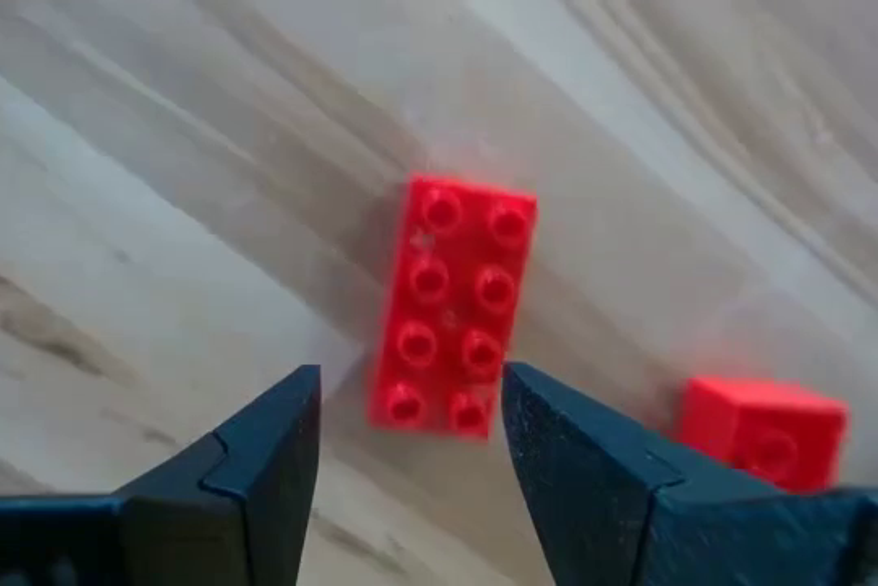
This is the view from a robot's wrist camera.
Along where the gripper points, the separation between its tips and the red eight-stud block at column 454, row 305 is 2.5 cm.
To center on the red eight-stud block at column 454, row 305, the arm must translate right.
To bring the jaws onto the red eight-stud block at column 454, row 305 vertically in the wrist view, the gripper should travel 0.7 cm up.
